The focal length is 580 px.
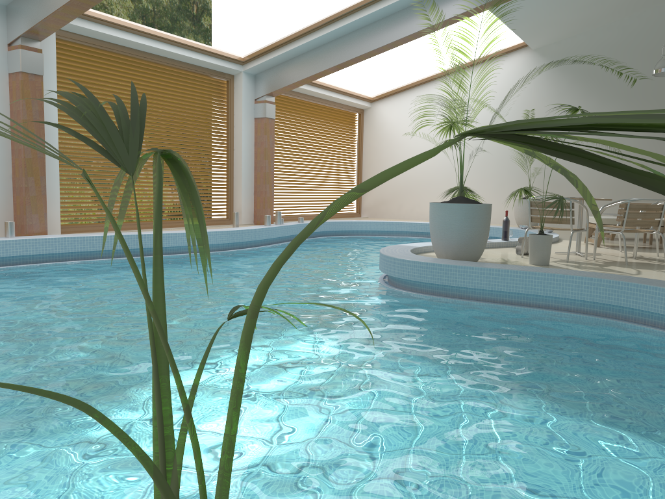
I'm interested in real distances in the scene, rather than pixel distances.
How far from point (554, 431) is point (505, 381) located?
0.65m

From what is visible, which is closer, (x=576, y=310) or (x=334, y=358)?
(x=334, y=358)

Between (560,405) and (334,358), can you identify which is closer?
(560,405)

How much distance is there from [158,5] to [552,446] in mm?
21701

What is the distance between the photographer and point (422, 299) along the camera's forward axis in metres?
5.44

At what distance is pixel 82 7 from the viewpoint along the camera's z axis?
7023 millimetres

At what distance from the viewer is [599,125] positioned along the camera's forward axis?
12.2 inches

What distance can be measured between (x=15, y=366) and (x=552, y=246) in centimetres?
728

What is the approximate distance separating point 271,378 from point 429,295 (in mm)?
2865

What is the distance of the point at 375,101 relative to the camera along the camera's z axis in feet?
51.9

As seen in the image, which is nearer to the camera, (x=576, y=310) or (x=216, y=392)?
(x=216, y=392)

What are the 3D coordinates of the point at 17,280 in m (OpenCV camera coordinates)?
(-3.31, 0.32, 6.04)

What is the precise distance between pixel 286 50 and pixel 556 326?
8.14 meters

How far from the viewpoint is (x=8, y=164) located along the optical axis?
770cm

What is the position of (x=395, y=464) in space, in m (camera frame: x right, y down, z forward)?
(0.24, 0.80, 2.15)

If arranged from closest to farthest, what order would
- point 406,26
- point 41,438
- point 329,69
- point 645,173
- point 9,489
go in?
point 645,173 < point 9,489 < point 41,438 < point 406,26 < point 329,69

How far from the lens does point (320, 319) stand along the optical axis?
4.51 m

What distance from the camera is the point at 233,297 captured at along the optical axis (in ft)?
17.5

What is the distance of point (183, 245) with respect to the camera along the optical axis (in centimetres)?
863

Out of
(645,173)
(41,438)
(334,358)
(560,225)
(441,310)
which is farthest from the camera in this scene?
(560,225)

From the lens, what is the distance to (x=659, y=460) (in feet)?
7.32

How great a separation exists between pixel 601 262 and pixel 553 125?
6901mm

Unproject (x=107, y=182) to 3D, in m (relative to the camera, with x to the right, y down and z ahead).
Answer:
(-3.75, -1.12, 9.59)
